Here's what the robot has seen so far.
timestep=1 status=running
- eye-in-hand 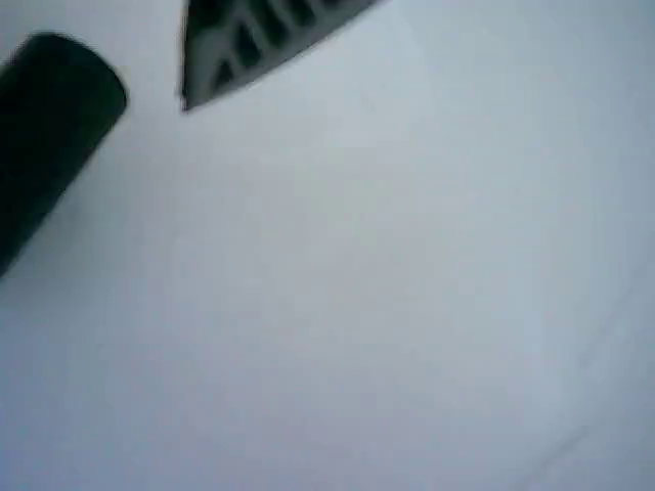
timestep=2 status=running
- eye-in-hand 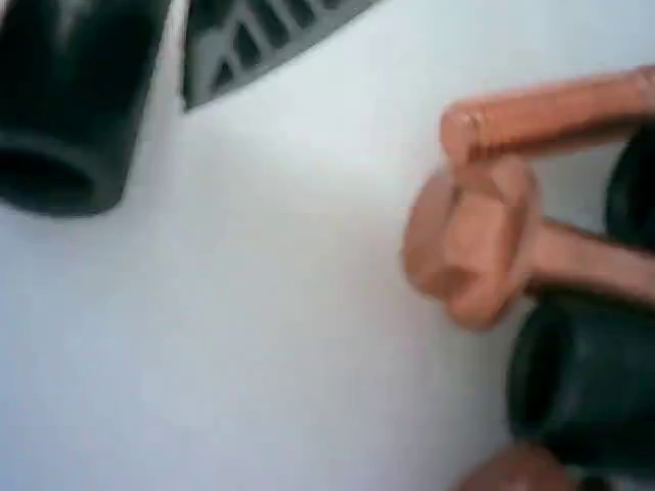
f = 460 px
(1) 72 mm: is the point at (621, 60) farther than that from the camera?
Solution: Yes
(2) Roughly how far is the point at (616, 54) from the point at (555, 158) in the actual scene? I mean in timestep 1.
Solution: Approx. 34 mm
